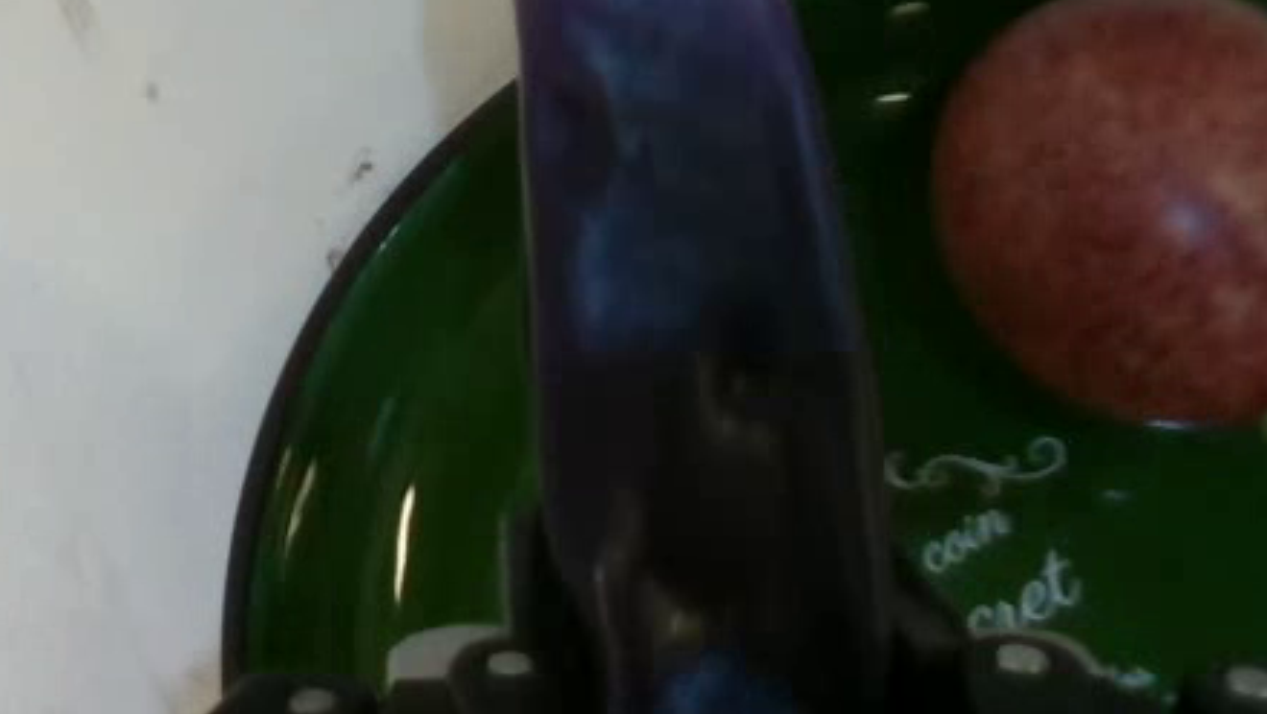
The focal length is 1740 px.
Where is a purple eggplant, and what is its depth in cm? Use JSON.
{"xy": [706, 392], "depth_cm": 15.3}
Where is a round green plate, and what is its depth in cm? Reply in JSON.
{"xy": [1135, 542], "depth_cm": 27.6}
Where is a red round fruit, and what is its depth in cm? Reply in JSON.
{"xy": [1115, 154], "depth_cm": 23.4}
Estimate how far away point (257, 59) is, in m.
0.34
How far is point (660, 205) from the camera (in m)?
0.16
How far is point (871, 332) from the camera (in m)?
0.29
